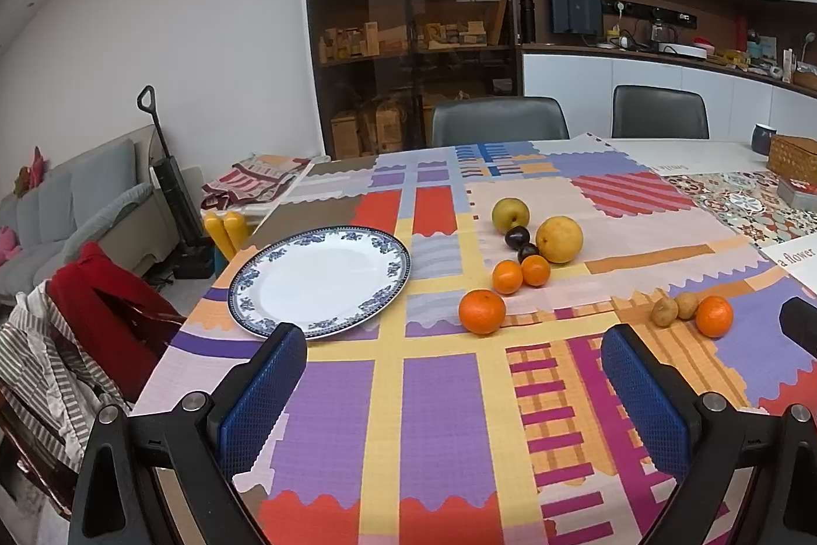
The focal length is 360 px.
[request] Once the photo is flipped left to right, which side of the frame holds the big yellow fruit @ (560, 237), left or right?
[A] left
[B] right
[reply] A
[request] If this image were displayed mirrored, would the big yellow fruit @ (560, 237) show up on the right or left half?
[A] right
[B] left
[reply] B
